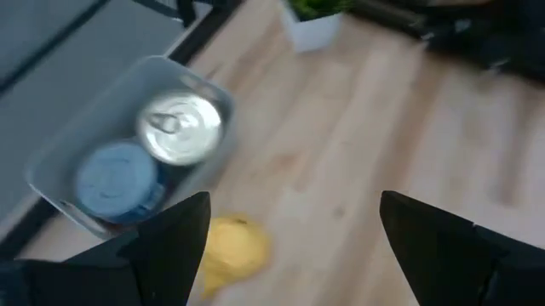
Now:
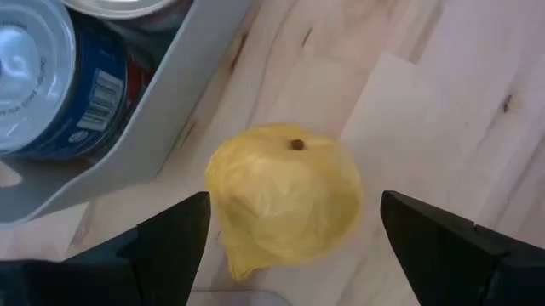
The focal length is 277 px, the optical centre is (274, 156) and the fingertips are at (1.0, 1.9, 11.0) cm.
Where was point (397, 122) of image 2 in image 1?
[291, 217]
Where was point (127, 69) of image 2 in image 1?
[167, 183]
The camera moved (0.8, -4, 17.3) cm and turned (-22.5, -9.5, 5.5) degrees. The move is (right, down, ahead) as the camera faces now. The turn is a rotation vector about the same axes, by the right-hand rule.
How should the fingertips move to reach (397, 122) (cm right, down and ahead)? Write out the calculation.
In image 1: (291, 217)
Lens distortion: small
With the camera's turn undone = (291, 217) rotated by (22.5, 9.5, -5.5) degrees = (339, 103)
Shift in x = 339 - 397 = -58 px
Pixels from centre = 339 - 274 = 65 px
Depth = (focal length * move right - pixels from centre * move ahead) / shift = (277 * 0.8 - 65 * 17.3) / (-58) = (221.6 - 1124.5) / (-58) = -902.9 / (-58) = 15.6 cm
Right of the camera = (x - centre x) * depth / focal length = (397 - 274) * 15.6 / 277 = 6.9 cm
Down from the camera = (y - centre y) * depth / focal length = (122 - 156) * 15.6 / 277 = -1.9 cm
Offset = (right, down, depth) - fingertips = (6.9, -1.9, 15.6) - (1.0, 1.9, 11.0) = (5.9, -3.8, 4.6) cm
Between the fingers? no
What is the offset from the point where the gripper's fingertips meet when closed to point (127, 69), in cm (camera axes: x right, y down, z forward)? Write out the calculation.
In image 1: (167, 183)
Lens distortion: small
With the camera's turn undone = (167, 183) rotated by (22.5, 9.5, -5.5) degrees = (213, 81)
Shift in x = 213 - 127 = 86 px
Pixels from centre = 213 - 274 = -61 px
Depth = (focal length * move right - pixels from centre * move ahead) / shift = (277 * 0.8 - (-61) * 17.3) / 86 = (221.6 - (-1055.3)) / 86 = 1276.9 / 86 = 14.8 cm
Right of the camera = (x - centre x) * depth / focal length = (127 - 274) * 14.8 / 277 = -7.9 cm
Down from the camera = (y - centre y) * depth / focal length = (69 - 156) * 14.8 / 277 = -4.6 cm
Offset = (right, down, depth) - fingertips = (-7.9, -4.6, 14.8) - (1.0, 1.9, 11.0) = (-8.9, -6.5, 3.8) cm
Between the fingers? no
